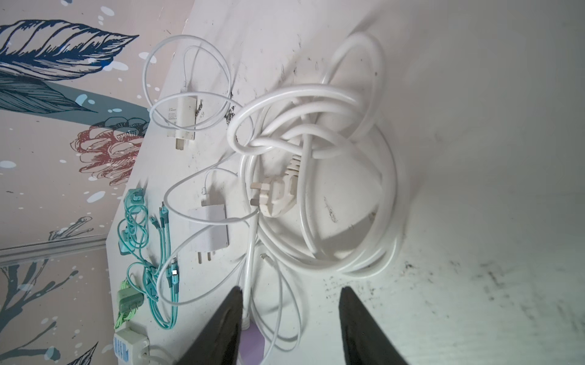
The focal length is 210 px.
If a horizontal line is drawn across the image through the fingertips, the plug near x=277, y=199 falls above it.
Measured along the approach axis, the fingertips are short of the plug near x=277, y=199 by 8 centimeters.
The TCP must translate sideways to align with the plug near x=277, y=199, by 1 centimeter left.
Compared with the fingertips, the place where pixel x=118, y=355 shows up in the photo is lower.
